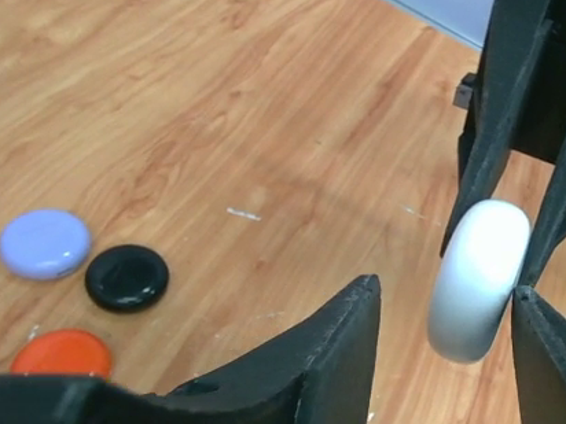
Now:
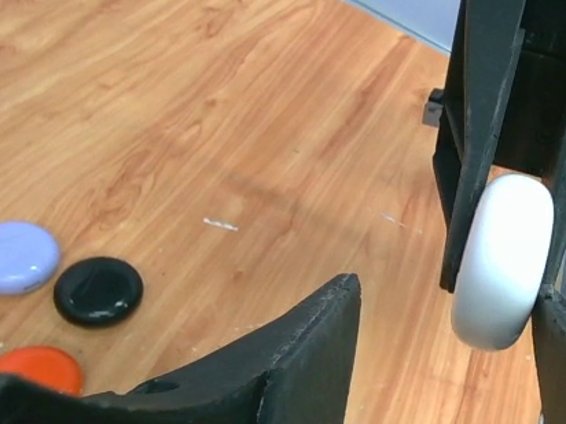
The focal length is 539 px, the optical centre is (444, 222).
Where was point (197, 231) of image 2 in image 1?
[221, 220]
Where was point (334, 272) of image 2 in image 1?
[354, 265]
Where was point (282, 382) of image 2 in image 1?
on the gripper
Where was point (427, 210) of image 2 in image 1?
[447, 202]
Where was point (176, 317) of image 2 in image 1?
[200, 304]
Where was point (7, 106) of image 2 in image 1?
[42, 97]
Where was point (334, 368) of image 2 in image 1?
on the gripper
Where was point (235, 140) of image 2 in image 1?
[259, 131]
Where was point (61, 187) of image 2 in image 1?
[92, 176]
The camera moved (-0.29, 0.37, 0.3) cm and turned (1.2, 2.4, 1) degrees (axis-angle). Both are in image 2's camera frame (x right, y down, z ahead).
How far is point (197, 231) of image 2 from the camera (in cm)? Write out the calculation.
Match in image 1: (221, 220)
Lens distortion: small
Corrected for the turn = (221, 220) rotated by (-1.2, -2.4, -1) degrees = (194, 236)
Parallax in y = 236 − 231 = 5 px, too small to triangulate
Depth by eye ≈ 40.7 cm
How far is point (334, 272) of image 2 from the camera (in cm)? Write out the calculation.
Match in image 1: (354, 265)
Lens distortion: small
Corrected for the turn = (354, 265) rotated by (-1.2, -2.4, -1) degrees = (331, 279)
Parallax in y = 279 − 272 = 7 px, too small to triangulate
Depth by eye ≈ 43.4 cm
